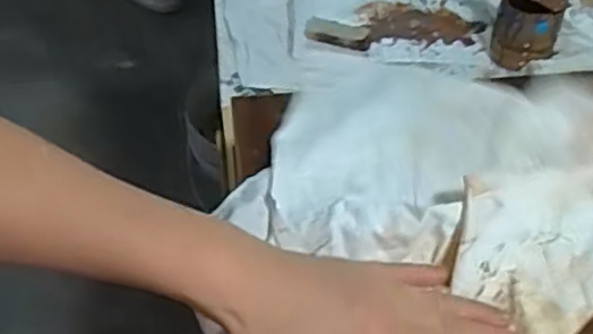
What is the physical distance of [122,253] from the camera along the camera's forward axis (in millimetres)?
363

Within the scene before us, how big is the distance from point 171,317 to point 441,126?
107.3cm

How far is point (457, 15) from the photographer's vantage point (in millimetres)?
845

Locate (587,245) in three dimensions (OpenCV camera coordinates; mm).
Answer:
(182, 49, 452)

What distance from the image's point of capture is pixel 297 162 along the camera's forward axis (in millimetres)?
497

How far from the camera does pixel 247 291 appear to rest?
371mm

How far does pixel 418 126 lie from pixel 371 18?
1.117ft

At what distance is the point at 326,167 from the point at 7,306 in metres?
1.16

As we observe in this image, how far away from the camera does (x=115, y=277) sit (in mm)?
371

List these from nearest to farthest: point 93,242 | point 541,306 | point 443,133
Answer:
1. point 93,242
2. point 541,306
3. point 443,133

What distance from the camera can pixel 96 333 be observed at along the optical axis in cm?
149.2

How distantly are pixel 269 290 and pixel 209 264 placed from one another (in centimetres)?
3.3

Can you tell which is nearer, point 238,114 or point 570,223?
point 570,223

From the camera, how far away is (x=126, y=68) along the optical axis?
216.7cm

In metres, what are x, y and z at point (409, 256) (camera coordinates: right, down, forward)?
(0.069, 0.055, 0.450)

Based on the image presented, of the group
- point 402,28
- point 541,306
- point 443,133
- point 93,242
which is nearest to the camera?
point 93,242

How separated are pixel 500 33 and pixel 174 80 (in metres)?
1.53

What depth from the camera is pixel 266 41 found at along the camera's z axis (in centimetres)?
81.3

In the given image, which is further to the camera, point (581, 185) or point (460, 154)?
point (460, 154)

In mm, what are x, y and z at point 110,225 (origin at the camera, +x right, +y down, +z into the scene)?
(-88, 28, 360)

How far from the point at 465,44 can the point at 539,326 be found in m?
0.45

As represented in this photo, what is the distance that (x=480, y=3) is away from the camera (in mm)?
852
